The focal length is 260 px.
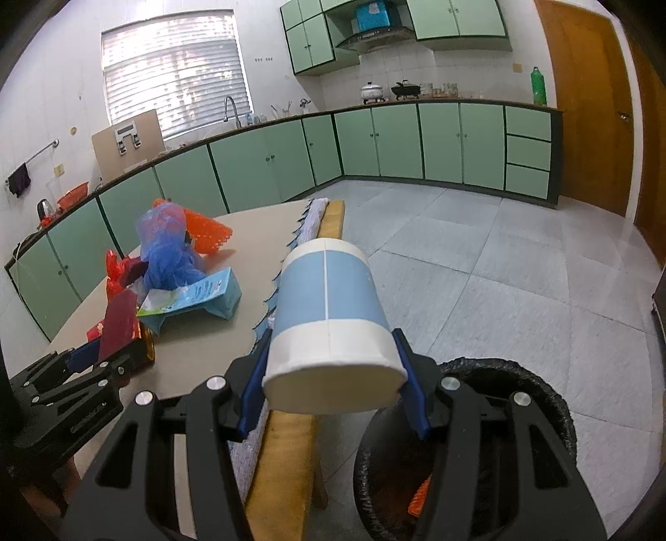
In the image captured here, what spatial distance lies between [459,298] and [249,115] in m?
2.41

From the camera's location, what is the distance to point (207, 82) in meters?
1.63

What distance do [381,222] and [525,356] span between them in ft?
3.76

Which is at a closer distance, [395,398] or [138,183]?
[395,398]

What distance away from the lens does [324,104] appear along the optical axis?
2668 mm

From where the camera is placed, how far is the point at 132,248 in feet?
4.17

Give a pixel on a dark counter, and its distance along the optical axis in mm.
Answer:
(437, 100), 1530 mm

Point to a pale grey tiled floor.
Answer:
(478, 258)

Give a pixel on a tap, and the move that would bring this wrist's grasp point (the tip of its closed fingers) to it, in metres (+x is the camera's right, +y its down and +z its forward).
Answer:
[237, 121], offset (-0.892, -1.419, 1.785)

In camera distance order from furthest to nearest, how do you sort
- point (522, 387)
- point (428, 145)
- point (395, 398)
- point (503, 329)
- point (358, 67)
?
point (358, 67) → point (428, 145) → point (503, 329) → point (522, 387) → point (395, 398)

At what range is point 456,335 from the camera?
75.2cm

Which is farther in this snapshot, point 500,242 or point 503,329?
point 500,242

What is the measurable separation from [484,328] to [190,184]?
1.84 m

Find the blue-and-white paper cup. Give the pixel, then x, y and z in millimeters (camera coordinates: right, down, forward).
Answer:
[328, 320], at (-2, 16, 87)

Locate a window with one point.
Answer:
(175,79)

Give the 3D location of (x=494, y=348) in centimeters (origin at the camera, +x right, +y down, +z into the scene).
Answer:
(50.5, 24.1, 66.8)

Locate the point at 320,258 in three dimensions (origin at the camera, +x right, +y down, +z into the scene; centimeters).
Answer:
(-0.7, -0.7, 12.0)

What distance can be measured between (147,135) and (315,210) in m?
1.76

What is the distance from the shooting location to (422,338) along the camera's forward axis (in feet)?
2.54

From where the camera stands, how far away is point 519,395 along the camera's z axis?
0.06 metres

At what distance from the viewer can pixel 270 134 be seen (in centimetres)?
181.2

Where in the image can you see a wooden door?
[583, 104]

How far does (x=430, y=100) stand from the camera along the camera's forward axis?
156.5 centimetres
